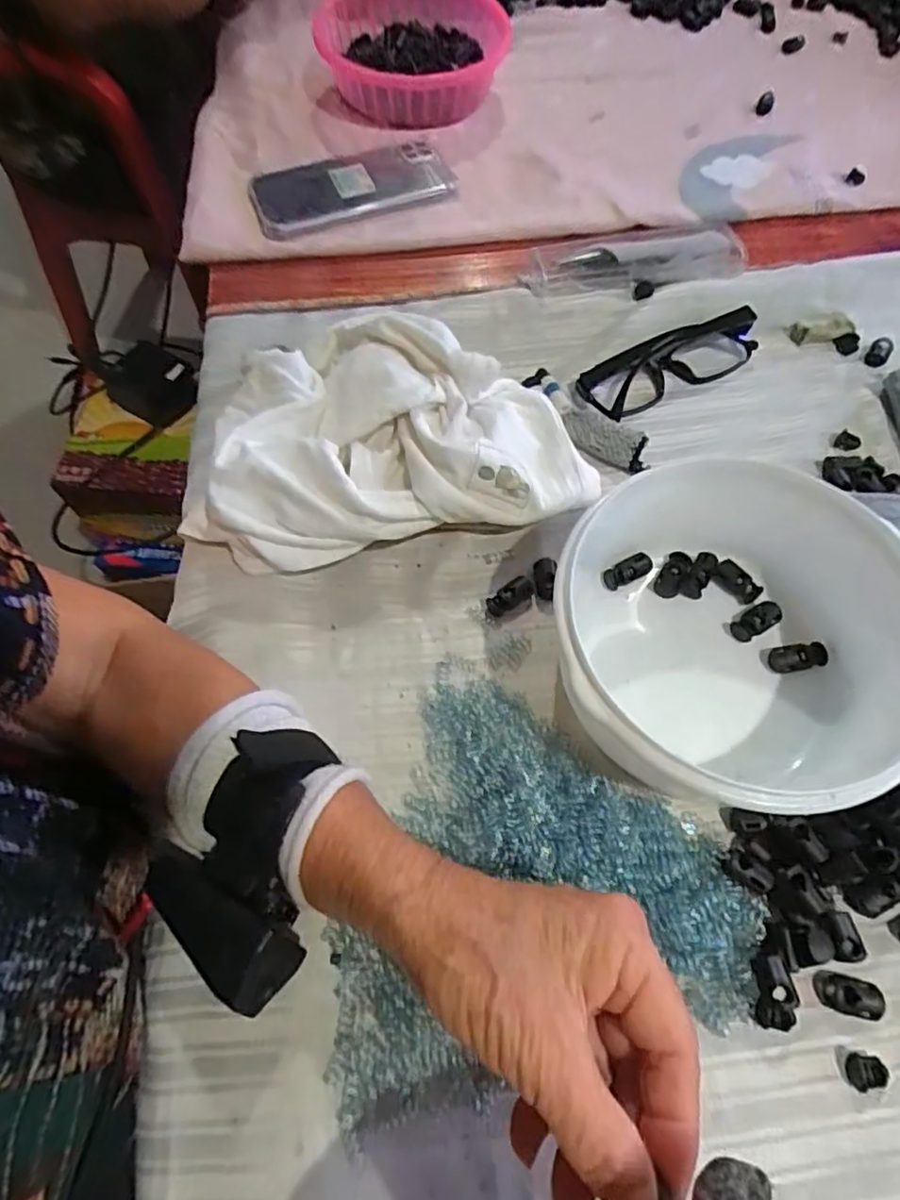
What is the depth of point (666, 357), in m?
0.412
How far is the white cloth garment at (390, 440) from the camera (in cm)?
37.4
